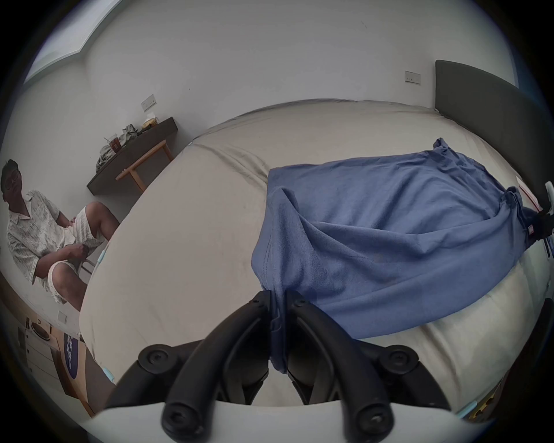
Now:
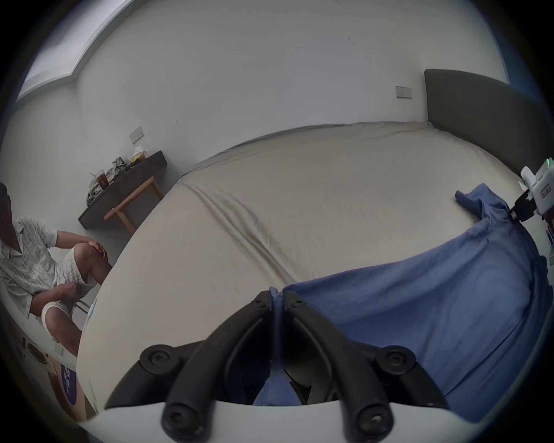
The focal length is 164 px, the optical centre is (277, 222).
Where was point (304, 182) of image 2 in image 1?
[307, 139]
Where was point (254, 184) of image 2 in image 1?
[263, 141]
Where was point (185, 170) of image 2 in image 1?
[196, 134]
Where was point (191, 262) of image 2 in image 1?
[206, 195]
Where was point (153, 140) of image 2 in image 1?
[164, 107]
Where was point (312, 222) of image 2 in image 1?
[311, 164]
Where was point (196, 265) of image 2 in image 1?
[210, 196]
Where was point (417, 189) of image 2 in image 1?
[405, 152]
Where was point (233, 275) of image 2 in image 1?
[243, 199]
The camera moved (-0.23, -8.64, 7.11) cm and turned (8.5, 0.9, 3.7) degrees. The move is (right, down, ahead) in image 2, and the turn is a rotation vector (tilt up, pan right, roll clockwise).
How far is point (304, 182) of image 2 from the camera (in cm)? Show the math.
Same point in image 1: (307, 139)
Lens distortion: too large to triangulate
Depth by eye ≈ 44.4 cm
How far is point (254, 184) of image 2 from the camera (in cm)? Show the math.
Same point in image 1: (263, 141)
Lens distortion: too large to triangulate
Depth by eye ≈ 51.9 cm
